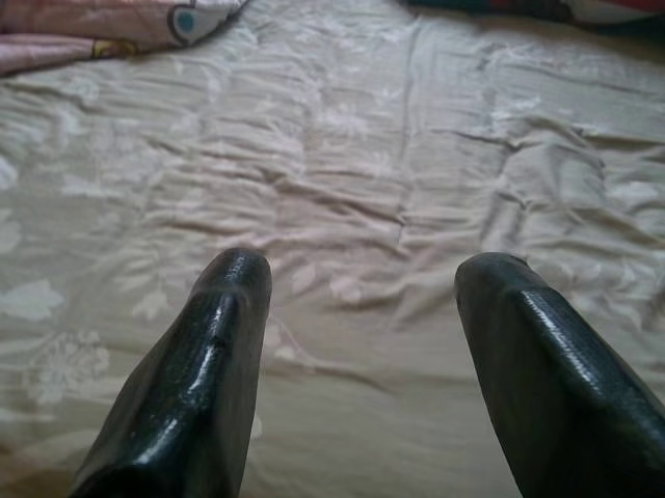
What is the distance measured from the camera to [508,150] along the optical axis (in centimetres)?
60.9

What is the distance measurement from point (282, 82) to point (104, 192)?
0.340 m

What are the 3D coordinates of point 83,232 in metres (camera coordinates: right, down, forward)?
(-0.252, -0.015, 0.418)

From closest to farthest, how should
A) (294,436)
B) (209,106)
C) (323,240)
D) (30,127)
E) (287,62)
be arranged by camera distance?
(294,436), (323,240), (30,127), (209,106), (287,62)

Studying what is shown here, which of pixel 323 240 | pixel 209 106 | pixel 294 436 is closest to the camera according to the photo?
pixel 294 436

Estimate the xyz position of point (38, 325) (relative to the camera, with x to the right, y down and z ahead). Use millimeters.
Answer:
(-247, 65, 347)

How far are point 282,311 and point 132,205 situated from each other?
0.212 m

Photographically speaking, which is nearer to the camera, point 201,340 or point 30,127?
point 201,340

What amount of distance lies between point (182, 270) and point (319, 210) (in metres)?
0.165

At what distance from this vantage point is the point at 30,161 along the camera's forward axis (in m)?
0.474

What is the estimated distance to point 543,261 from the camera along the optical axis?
0.460 meters

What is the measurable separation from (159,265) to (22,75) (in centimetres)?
41.1

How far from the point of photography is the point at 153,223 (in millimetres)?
438

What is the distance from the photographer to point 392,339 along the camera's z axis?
1.228 ft

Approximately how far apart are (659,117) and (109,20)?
3.056 feet

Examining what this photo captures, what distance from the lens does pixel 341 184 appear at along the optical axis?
516 mm

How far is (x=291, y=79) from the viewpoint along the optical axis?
680mm

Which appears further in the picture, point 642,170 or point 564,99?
point 564,99

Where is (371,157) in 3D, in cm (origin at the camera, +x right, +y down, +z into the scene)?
(5.1, -12.2, 56.2)

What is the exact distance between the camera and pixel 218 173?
1.651 feet

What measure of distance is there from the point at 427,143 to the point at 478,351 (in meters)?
0.544

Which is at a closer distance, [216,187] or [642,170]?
[216,187]

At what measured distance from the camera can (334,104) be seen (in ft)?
2.114
